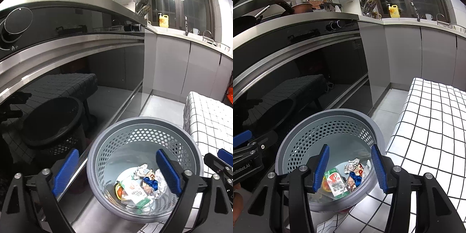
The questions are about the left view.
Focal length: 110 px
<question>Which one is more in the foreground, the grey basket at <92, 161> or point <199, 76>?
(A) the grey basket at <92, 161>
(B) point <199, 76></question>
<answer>(A) the grey basket at <92, 161></answer>
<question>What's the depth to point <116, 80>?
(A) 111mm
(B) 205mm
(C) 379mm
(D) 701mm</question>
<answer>(C) 379mm</answer>
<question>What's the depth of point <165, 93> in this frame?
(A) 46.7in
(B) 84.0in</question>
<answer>(A) 46.7in</answer>
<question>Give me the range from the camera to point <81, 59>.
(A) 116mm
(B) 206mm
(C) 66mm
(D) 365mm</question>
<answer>(B) 206mm</answer>
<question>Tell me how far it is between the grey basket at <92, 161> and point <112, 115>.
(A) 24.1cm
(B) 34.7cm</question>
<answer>(A) 24.1cm</answer>
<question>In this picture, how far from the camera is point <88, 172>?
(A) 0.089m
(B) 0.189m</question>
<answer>(B) 0.189m</answer>
